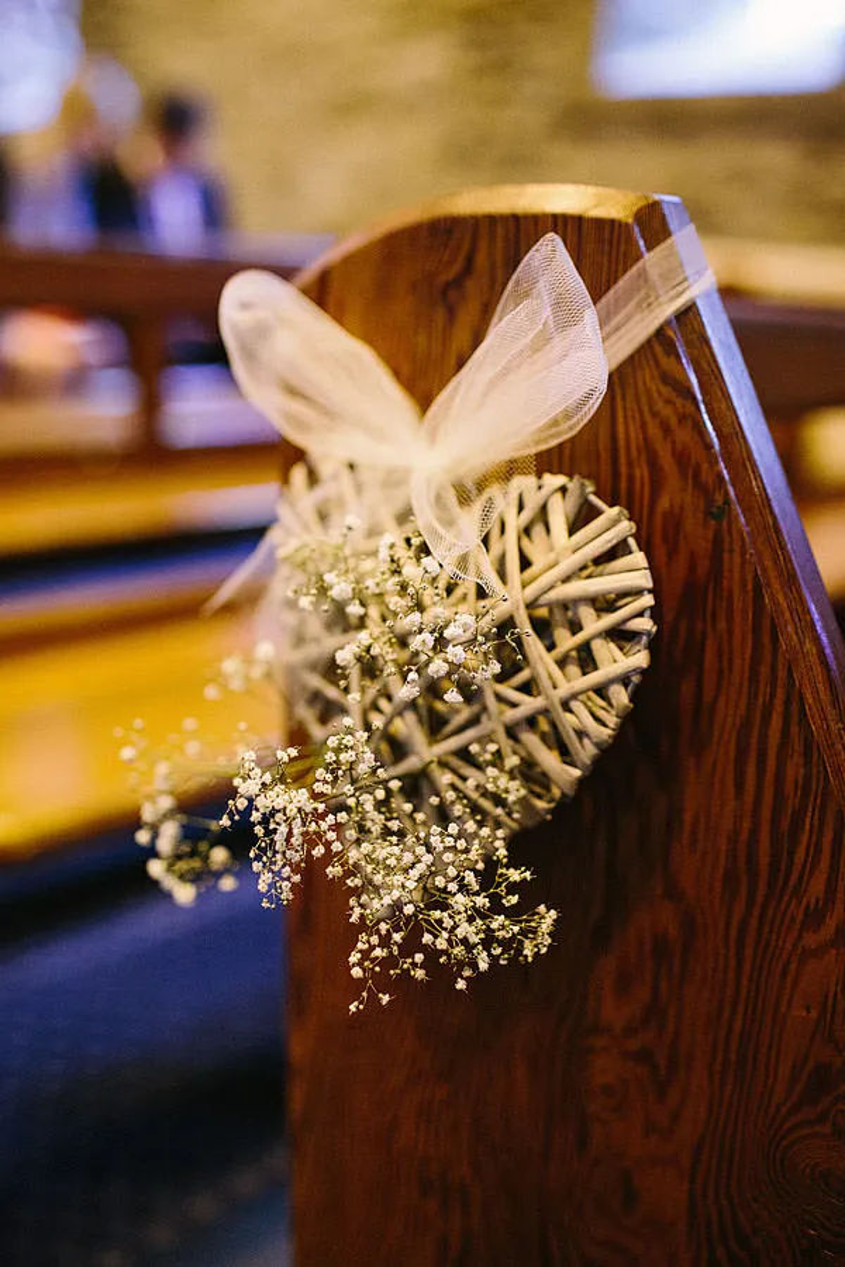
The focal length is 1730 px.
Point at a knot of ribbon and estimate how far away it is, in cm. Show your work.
Location: (478, 403)
Opposite edges: (271, 420), (710, 285)
Size in pixels = sqrt((710 - 271)**2 + (420 - 285)**2) = 459 px
Physical size ~ 25.5 cm
Depth = focal length * physical size / size in pixels = 1730 * 25.5 / 459 = 96.1 cm
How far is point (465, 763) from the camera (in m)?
0.943
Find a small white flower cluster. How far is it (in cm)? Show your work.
Location: (371, 769)
Opposite edges: (345, 524), (387, 997)
Size in pixels = sqrt((387 - 345)**2 + (997 - 524)**2) = 475 px
Physical size ~ 26.1 cm
Depth = focal length * physical size / size in pixels = 1730 * 26.1 / 475 = 95.1 cm
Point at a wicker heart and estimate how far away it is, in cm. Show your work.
Location: (538, 656)
Opposite edges: (318, 741), (645, 563)
Size in pixels = sqrt((645 - 318)**2 + (741 - 563)**2) = 372 px
Physical size ~ 19.8 cm
Depth = focal length * physical size / size in pixels = 1730 * 19.8 / 372 = 92.1 cm
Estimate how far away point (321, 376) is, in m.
1.043
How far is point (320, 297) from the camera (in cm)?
108.5
